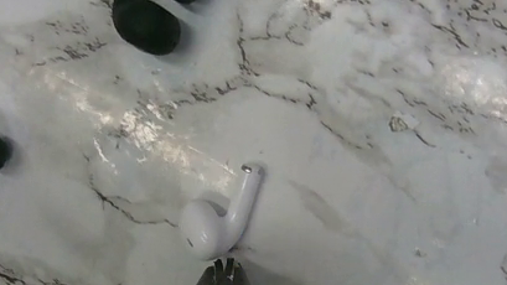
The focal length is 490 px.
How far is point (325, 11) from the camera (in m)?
0.13
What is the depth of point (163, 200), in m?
0.15
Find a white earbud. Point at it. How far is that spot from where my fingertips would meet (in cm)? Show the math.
Where the fingertips would meet: at (226, 280), depth ≈ 14.9 cm
White earbud: at (211, 234), depth ≈ 14.8 cm
Forward = object depth − fingertip depth = 14.8 − 14.9 = -0.1 cm
Right of the fingertips ≈ -0.4 cm
Down from the fingertips ≈ -1.4 cm
Total distance = √(forward² + right² + down²) = √((-0.1)² + (-0.4)² + (-1.4)²) = 1.5 cm
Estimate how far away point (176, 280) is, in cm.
15.8
